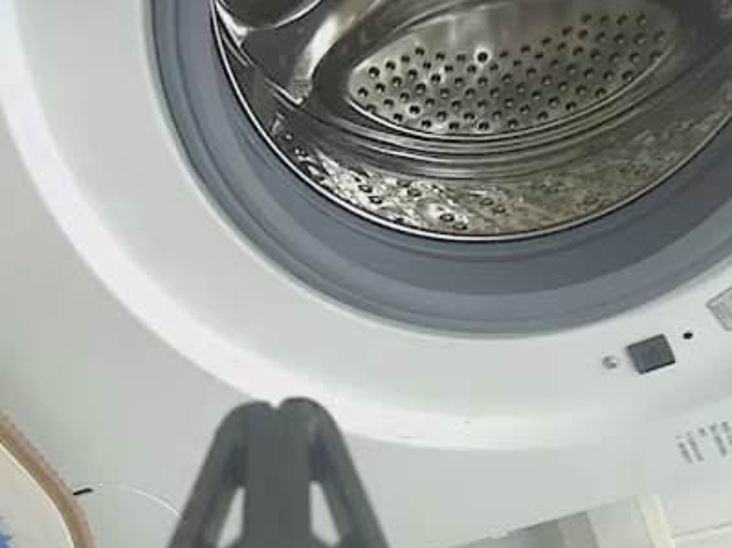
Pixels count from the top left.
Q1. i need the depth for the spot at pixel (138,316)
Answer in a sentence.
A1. From the viewpoint of this photo, the spot at pixel (138,316) is 53 cm away.

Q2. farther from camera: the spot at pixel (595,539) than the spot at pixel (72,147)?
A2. Yep

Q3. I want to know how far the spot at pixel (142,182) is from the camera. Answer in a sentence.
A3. The spot at pixel (142,182) sits 50 cm from the camera.

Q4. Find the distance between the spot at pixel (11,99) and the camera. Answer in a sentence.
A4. In camera coordinates, the spot at pixel (11,99) has a depth of 46 cm.

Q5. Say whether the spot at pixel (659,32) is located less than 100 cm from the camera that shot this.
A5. Yep

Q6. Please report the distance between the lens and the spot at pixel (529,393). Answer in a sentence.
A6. Seen from the camera, the spot at pixel (529,393) lies at a depth of 56 cm.

